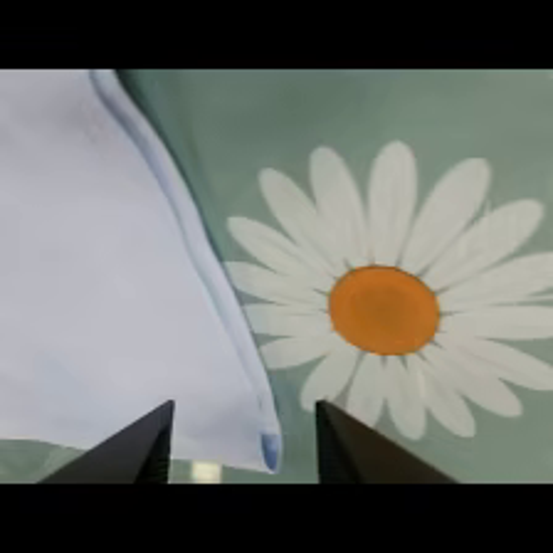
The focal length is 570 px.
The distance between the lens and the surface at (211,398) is 0.254 meters.
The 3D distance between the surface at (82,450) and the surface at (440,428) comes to 0.190 meters.
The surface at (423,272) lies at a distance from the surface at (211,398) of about 0.114 meters.
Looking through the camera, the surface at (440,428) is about 0.222 meters away.
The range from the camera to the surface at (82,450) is 0.310 meters.
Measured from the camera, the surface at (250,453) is 0.269 meters away.
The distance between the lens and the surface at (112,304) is 0.236 meters.
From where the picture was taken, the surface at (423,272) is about 0.183 meters away.
